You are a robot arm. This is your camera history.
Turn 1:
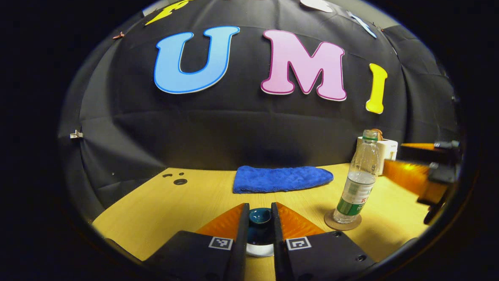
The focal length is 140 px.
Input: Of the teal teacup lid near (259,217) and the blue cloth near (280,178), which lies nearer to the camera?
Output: teal teacup lid
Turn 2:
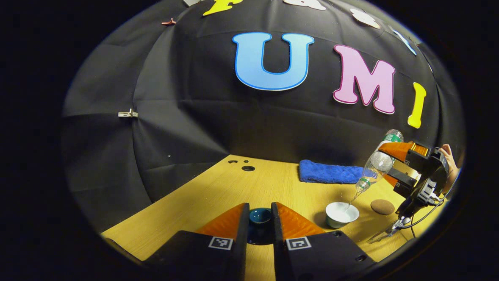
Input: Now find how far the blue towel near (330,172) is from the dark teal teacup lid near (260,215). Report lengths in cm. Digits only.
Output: 50.5
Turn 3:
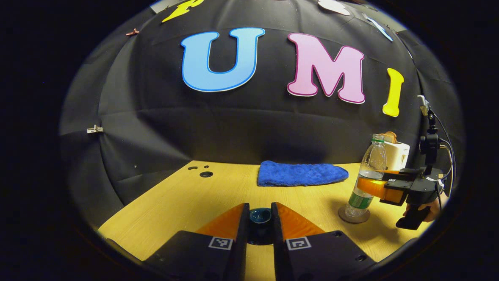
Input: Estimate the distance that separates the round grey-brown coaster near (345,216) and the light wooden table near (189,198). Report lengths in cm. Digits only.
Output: 43.3
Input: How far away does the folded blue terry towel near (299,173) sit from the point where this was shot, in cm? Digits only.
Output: 48.8
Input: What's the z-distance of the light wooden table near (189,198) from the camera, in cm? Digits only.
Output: 34.1
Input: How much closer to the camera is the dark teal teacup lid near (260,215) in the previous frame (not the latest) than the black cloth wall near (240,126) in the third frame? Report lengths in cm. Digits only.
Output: 40.1
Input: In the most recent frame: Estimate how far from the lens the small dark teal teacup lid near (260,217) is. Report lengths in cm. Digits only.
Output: 11.8
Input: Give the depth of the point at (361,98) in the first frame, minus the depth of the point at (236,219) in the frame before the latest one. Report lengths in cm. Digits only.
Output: 31.7
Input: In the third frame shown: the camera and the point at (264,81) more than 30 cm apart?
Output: Yes.
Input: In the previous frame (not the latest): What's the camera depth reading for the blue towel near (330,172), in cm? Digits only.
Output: 49.0
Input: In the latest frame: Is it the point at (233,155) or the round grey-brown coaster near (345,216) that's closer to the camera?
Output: round grey-brown coaster near (345,216)
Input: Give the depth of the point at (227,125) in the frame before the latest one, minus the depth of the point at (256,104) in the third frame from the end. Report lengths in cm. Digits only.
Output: 16.3
